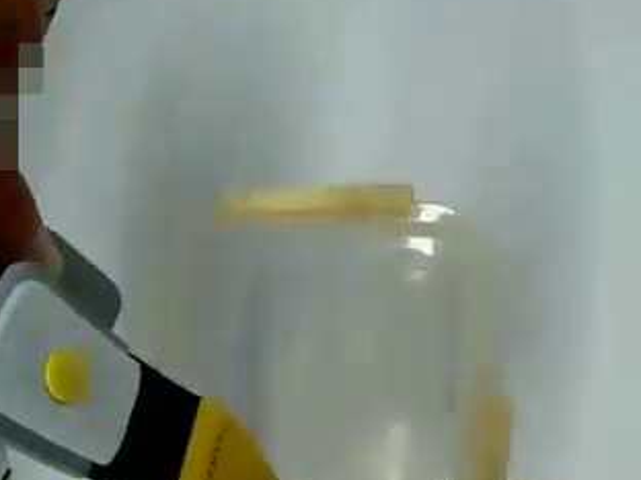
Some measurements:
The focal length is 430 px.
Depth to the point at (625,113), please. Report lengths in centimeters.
approx. 17.1 centimetres
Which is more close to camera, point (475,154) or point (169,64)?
point (475,154)
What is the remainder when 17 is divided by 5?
The remainder is 2.
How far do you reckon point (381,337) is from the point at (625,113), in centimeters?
approx. 16.6 centimetres
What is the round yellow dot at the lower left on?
The round yellow dot is on a light grey part of the device.
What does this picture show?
A blurry close view shows a clear object with yellowish strips along its edges on a pale surface, with a grey, black and yellow device at the lower left.
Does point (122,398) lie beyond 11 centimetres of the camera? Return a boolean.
false
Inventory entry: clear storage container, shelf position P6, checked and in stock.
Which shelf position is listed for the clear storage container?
The listed shelf position is P6.
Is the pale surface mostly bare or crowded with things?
The pale surface is mostly bare.
